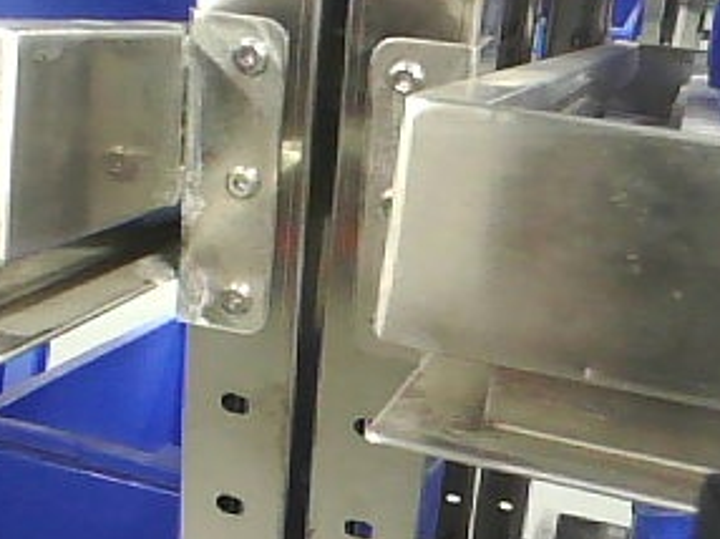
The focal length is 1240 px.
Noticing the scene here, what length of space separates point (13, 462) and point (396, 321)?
0.654 metres

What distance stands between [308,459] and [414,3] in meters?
0.186

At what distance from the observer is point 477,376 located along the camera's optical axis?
35.1 centimetres

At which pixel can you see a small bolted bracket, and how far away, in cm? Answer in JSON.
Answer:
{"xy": [235, 177], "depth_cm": 45.3}

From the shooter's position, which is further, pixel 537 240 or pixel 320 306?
pixel 320 306

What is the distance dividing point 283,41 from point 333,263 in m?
0.083

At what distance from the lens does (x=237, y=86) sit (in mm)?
443

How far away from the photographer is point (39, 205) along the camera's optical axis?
15.00 inches

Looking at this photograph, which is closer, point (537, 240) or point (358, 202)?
point (537, 240)

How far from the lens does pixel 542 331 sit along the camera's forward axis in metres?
0.325

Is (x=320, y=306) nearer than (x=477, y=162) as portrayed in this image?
No

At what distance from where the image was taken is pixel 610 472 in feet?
1.099

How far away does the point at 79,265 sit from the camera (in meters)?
0.448

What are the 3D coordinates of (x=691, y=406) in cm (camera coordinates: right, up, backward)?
(8.5, -3.6, -33.1)

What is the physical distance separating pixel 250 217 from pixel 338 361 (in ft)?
0.218

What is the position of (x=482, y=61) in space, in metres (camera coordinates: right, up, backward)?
(0.040, 0.069, -0.422)

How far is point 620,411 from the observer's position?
33.8 cm

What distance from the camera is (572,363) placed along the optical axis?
0.336 metres
